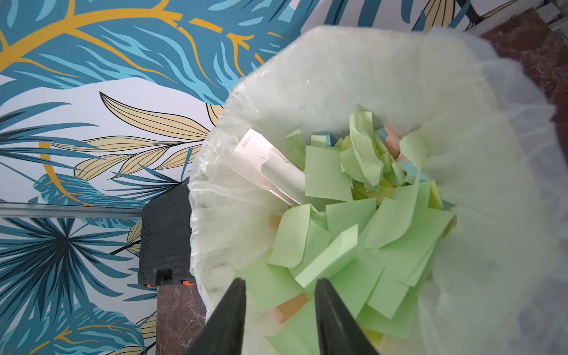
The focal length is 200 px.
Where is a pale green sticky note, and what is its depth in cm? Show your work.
Pixel: (328, 182)
Edges: (304, 172), (348, 174)
Apparent size = sqrt((348 - 304)^2 + (174 - 172)^2) = 44 px
Actual size ≈ 4.9 cm
Distance = focal length * actual size / apparent size = 200 * 4.9 / 44 = 22.3 cm
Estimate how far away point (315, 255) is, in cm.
18.4
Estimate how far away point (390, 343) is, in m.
0.117
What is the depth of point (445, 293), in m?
0.094
